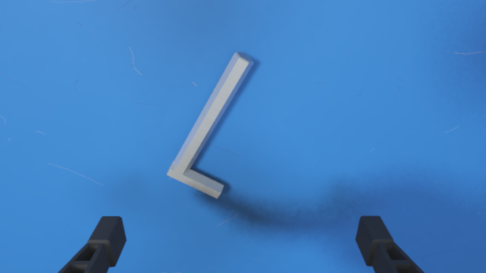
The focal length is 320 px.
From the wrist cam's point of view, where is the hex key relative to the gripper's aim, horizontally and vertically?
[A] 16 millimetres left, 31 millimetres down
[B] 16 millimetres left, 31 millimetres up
[B] 16 millimetres left, 31 millimetres up
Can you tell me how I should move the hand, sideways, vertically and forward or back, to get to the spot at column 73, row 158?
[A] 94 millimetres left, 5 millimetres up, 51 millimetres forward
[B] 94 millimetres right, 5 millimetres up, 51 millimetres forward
[A] 94 millimetres left, 5 millimetres up, 51 millimetres forward
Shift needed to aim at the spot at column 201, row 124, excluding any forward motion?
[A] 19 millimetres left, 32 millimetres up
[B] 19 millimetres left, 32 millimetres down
[A] 19 millimetres left, 32 millimetres up
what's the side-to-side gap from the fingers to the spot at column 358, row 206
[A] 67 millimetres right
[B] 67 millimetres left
[A] 67 millimetres right
